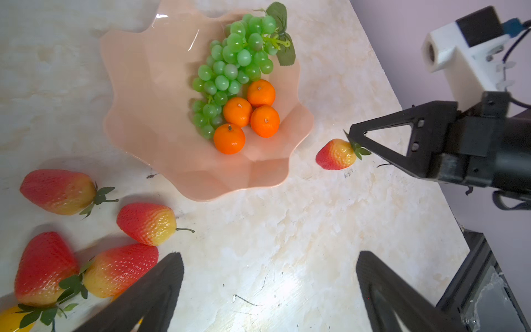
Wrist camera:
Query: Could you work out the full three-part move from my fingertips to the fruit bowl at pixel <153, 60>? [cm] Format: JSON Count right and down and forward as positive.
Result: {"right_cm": -14.1, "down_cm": -8.7, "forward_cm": 19.7}
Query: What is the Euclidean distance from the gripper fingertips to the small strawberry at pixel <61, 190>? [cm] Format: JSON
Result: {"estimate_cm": 21.1}
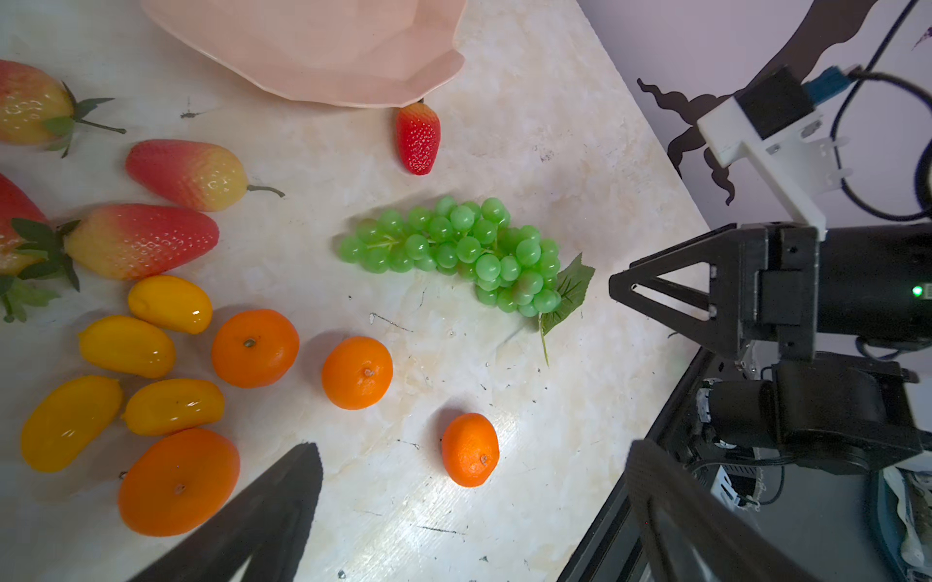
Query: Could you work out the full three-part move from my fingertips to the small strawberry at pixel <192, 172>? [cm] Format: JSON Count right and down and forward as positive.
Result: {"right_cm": -15.7, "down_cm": -5.5, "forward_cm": 12.9}
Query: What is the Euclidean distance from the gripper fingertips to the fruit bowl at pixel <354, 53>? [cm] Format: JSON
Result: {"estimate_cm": 33.4}
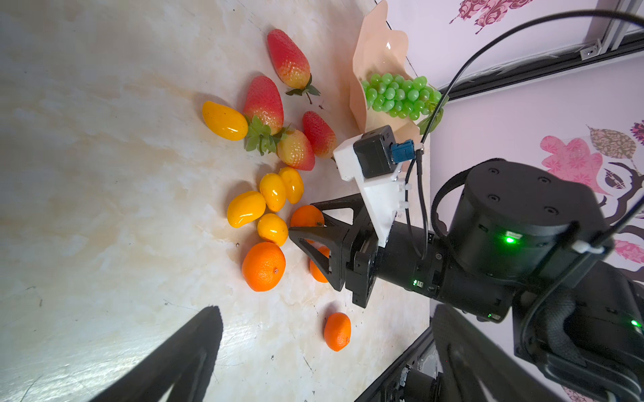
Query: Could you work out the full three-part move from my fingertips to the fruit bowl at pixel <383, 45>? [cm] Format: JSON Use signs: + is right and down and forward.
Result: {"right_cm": 10.8, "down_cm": -12.8, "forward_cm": 41.3}
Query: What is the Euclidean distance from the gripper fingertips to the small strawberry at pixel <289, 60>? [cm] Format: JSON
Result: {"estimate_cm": 23.4}
